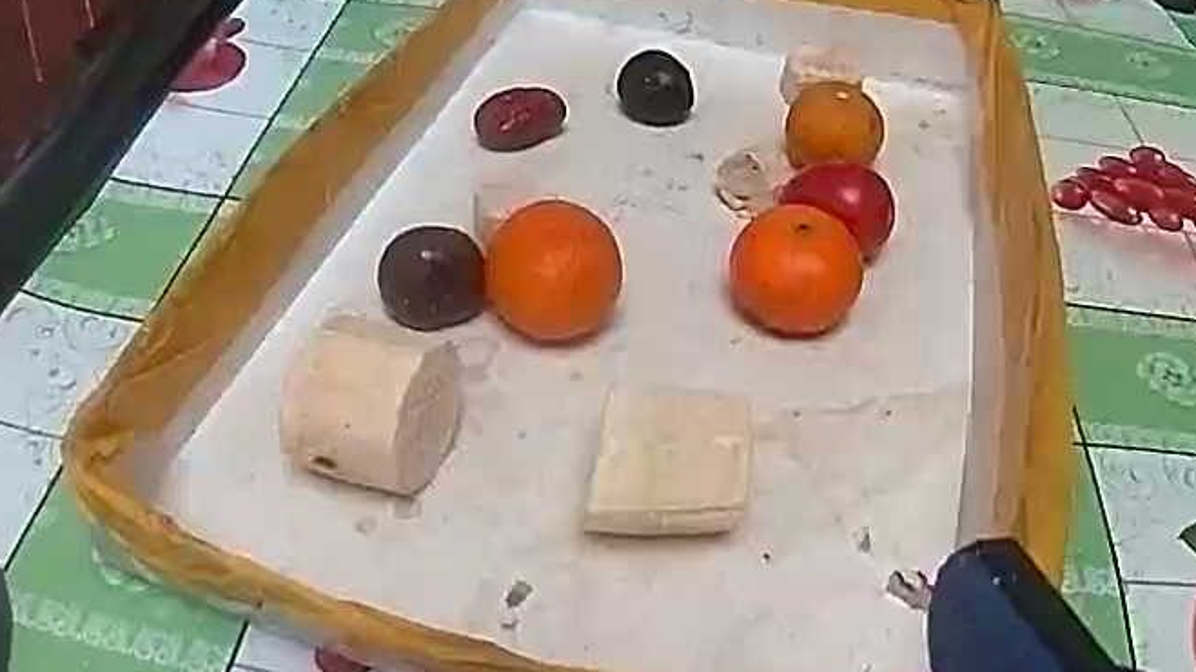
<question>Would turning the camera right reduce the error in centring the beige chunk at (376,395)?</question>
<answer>No.</answer>
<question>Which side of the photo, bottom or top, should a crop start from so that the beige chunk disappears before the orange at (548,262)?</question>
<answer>Bottom.</answer>
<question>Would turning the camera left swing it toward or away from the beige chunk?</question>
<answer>Toward.</answer>
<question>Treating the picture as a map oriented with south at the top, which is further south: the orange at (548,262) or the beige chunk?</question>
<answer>The orange.</answer>
